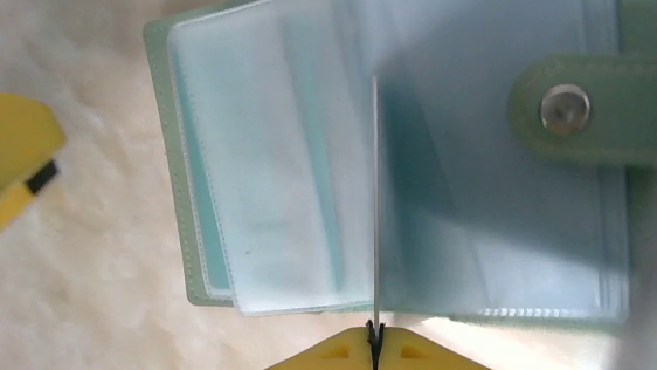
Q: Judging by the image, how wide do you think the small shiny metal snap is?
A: About 1 cm
